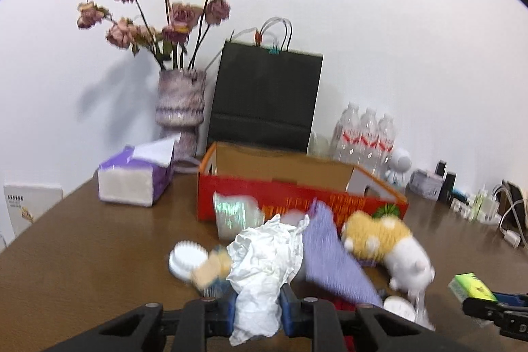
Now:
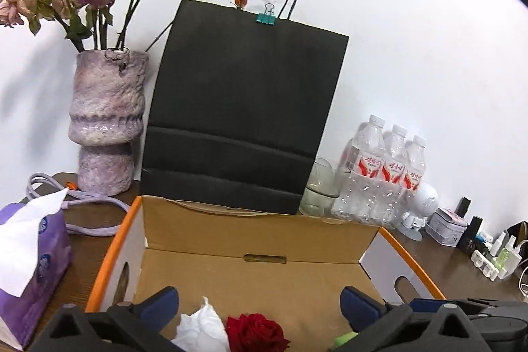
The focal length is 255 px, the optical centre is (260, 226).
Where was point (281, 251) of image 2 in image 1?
[294, 178]
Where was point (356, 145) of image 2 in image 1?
[341, 123]
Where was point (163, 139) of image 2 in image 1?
[220, 121]
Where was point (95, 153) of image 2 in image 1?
[175, 131]
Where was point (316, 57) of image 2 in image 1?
[305, 70]
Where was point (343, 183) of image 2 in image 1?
[335, 149]
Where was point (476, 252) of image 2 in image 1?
[453, 200]
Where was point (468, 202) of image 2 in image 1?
[443, 165]
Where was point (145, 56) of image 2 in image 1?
[205, 74]
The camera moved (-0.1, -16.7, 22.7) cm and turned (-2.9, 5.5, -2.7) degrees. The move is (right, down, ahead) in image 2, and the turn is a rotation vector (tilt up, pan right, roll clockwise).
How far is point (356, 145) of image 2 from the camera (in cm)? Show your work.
Match in image 1: (341, 123)
Lens distortion: too large to triangulate
Depth ~ 45.1 cm
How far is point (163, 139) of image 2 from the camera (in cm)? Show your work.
Match in image 1: (220, 121)
Lens distortion: too large to triangulate
Depth ~ 32.6 cm
